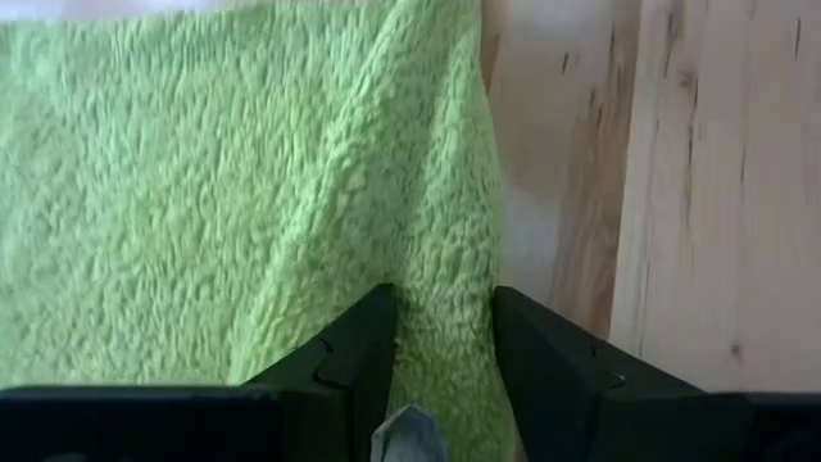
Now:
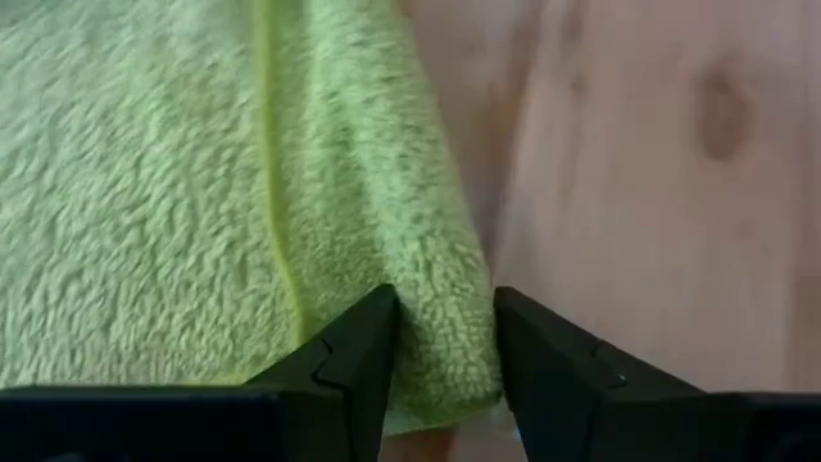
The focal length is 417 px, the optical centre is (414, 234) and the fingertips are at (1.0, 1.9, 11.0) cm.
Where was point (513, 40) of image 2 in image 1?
[612, 39]
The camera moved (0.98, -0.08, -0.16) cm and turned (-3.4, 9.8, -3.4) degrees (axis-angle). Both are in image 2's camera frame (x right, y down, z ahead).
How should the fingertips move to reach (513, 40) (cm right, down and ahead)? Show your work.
Match in image 1: (612, 39)
Lens distortion: small
Corrected for the turn = (612, 39) rotated by (3.4, -9.8, 3.4) degrees = (546, 32)
Disparity in x = 546 − 513 = 33 px
Pixels from centre = 546 − 414 = 132 px
Depth = (focal length × move right − pixels from centre × move ahead) ÷ disparity = (417 × 0.98 − 132 × (-0.16)) ÷ 33 = (408.66 − (-21.12)) ÷ 33 = 429.78 ÷ 33 = 13.0 cm
Right of the camera = (x − centre x) × depth ÷ focal length = (513 − 414) × 13.0 ÷ 417 = 3.1 cm
Down from the camera = (y − centre y) × depth ÷ focal length = (40 − 234) × 13.0 ÷ 417 = -6.0 cm
From the fingertips = (right, down, depth) − fingertips = (3.1, -6.0, 13.0) − (1.0, 1.9, 11.0) = (2.1, -7.9, 2.0) cm
Between the fingers? no
